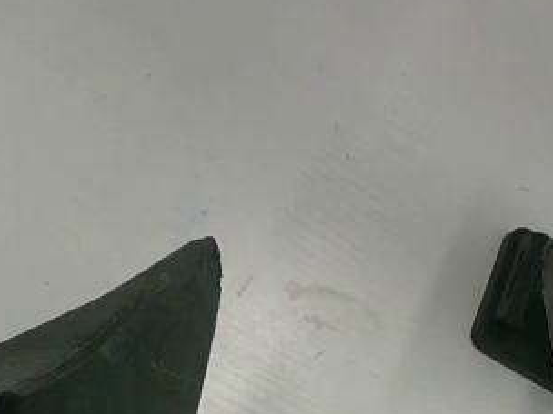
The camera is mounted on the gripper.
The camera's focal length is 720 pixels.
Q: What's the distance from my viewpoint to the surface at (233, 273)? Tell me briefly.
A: Roughly 31.7cm from the viewpoint.
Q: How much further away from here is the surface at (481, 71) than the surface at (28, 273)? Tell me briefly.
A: Something like 10.0cm.
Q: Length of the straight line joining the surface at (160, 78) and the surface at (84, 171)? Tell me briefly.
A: Roughly 5.9cm.
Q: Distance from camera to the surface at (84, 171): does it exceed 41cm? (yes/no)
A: no
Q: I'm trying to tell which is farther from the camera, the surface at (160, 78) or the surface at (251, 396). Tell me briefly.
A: It's the surface at (160, 78).
